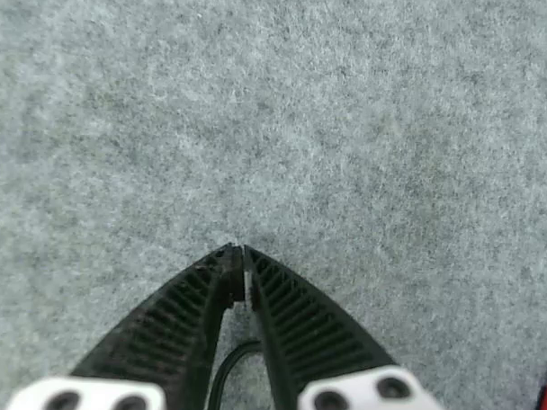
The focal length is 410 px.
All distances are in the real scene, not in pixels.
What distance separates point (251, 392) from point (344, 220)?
0.067 m

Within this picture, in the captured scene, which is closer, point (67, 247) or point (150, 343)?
point (150, 343)

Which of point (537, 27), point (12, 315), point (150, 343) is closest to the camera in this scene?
point (150, 343)

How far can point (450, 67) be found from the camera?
158 millimetres

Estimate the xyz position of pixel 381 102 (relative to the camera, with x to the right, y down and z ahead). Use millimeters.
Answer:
(41, -38, 153)

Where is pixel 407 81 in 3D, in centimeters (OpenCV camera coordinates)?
(5.1, -4.7, 15.5)

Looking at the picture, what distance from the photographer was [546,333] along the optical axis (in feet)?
0.527

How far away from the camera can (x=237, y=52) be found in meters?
0.146

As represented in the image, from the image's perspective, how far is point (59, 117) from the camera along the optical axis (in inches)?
5.28

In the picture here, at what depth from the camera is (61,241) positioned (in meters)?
0.130

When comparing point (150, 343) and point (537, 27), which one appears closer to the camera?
point (150, 343)

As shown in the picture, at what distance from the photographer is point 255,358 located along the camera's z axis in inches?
5.48

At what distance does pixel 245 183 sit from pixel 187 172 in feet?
0.066

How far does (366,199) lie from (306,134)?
3.2cm

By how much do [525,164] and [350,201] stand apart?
0.073 m

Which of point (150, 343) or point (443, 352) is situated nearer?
point (150, 343)

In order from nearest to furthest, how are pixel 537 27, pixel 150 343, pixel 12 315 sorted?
pixel 150 343, pixel 12 315, pixel 537 27

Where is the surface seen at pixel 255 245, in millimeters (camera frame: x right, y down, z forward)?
(-6, 14, 144)

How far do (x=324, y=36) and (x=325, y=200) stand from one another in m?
0.061

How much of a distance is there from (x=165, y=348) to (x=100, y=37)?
107 mm

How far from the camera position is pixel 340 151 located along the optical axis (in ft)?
0.493

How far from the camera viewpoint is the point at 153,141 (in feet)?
0.457

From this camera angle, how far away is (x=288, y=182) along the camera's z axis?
0.480 feet
